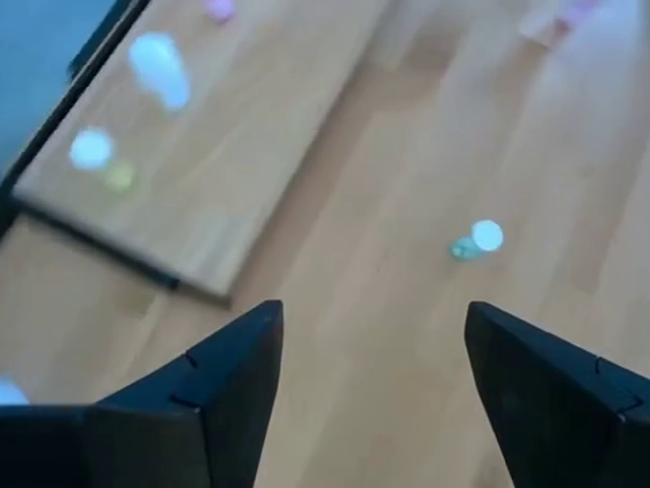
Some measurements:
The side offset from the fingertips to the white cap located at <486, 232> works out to 0.120 m right.
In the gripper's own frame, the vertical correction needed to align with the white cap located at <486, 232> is 0.062 m down.
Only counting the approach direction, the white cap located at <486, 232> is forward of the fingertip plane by 0.265 m.
